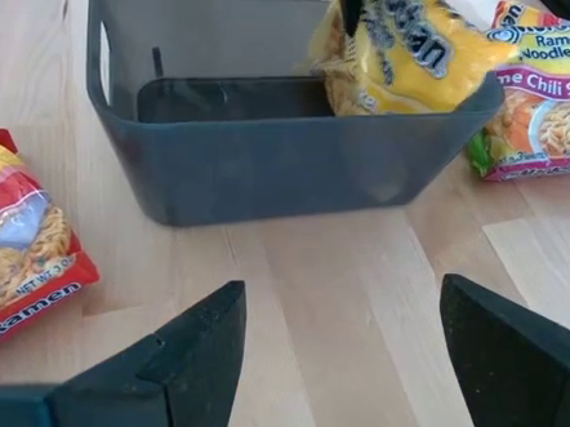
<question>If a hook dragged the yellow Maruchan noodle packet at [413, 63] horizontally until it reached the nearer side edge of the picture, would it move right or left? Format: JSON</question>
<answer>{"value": "right"}</answer>
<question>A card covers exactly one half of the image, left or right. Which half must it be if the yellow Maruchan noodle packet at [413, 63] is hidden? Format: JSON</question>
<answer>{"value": "right"}</answer>
